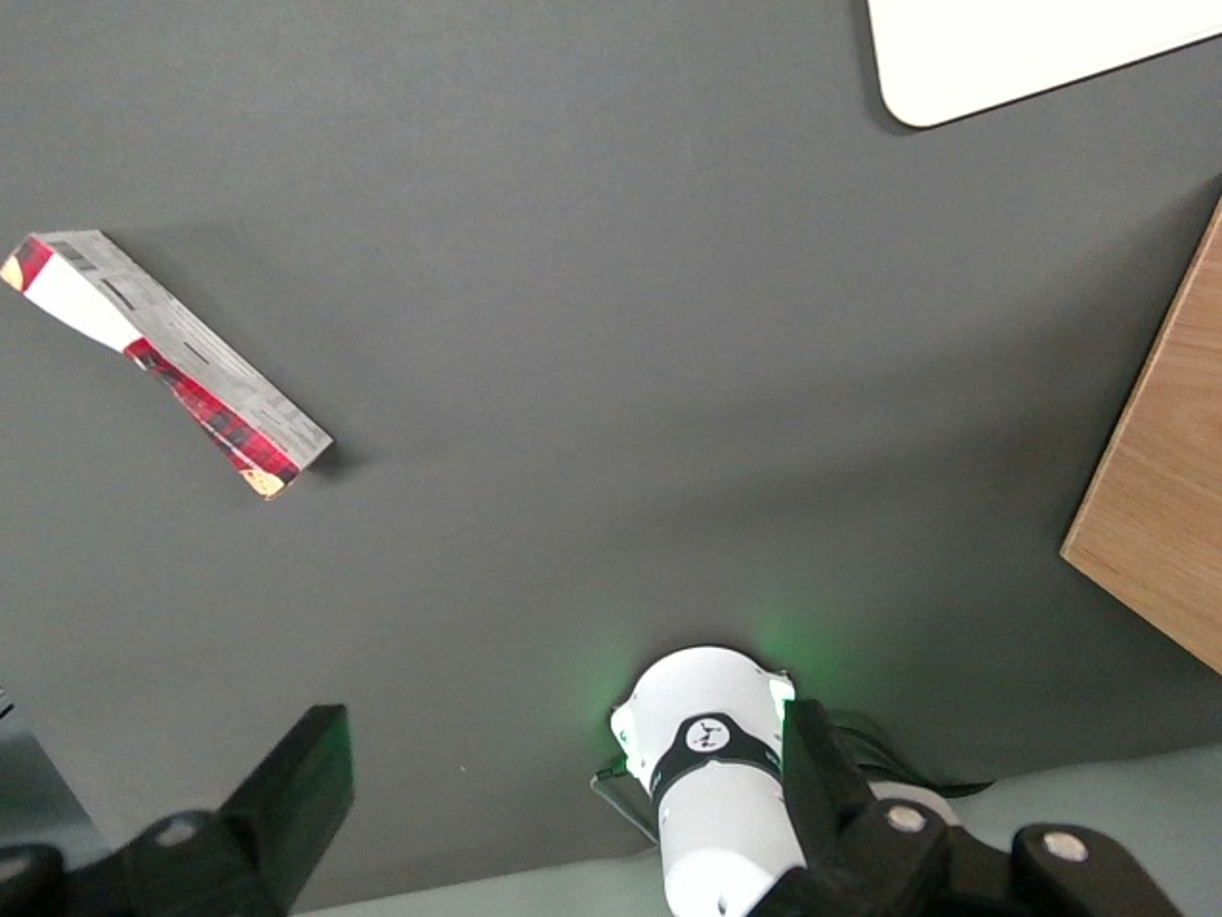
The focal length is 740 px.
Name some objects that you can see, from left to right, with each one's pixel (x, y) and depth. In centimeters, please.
1. white rectangular board: [938, 62], 54.6 cm
2. brown wooden box: [1148, 526], 59.6 cm

